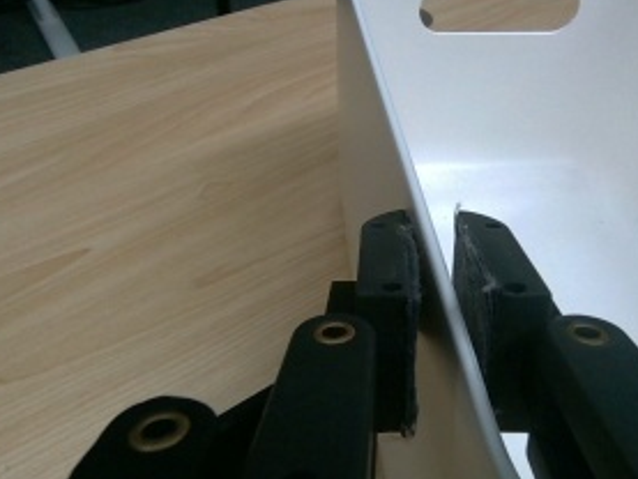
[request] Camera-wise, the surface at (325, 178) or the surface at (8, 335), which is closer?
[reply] The surface at (8, 335) is in front.
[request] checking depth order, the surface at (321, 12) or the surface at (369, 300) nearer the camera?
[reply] That's the surface at (369, 300).
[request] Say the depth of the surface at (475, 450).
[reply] About 7.3 centimetres from the camera.
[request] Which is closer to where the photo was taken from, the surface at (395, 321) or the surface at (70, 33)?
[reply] It's the surface at (395, 321).
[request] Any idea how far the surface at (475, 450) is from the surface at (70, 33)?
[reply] About 187.2 centimetres, straight-line.
